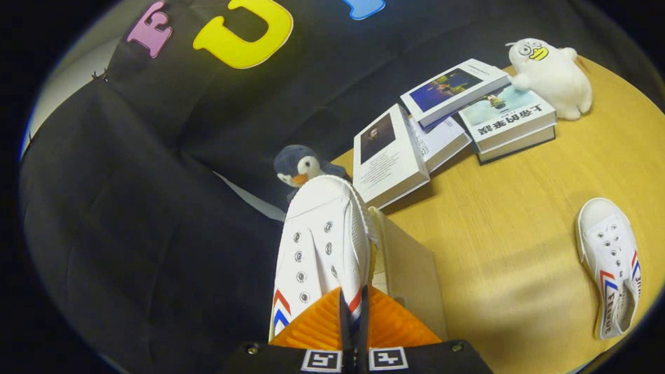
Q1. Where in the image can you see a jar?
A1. I can't see the jar here.

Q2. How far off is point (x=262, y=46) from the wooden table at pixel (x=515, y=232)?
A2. roughly 854 millimetres

